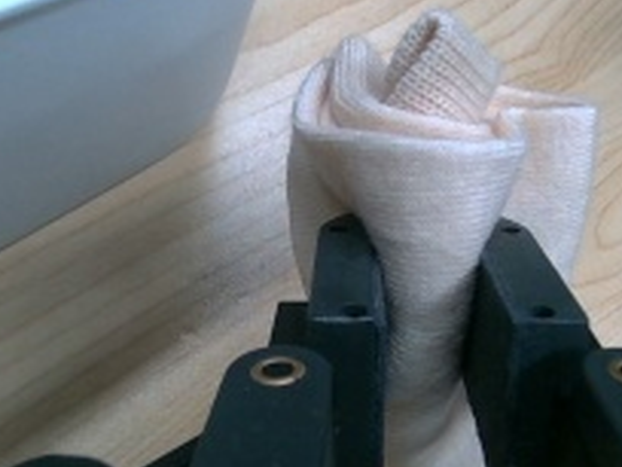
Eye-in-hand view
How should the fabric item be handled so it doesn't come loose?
Keep a steady, gentle squeeze on it and move slowly so the folds don't slip out.
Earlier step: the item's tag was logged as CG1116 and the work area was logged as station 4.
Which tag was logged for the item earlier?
The item's tag was logged as CG1116.
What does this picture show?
A black two-fingered gripper is pinching a bunched-up, pale pinkish-beige piece of knitted fabric above a light wood-grain surface, with part of a smooth grey-white object at the upper left.
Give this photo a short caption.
Gripper holding folded pale fabric
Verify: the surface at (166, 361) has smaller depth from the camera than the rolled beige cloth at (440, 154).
No.
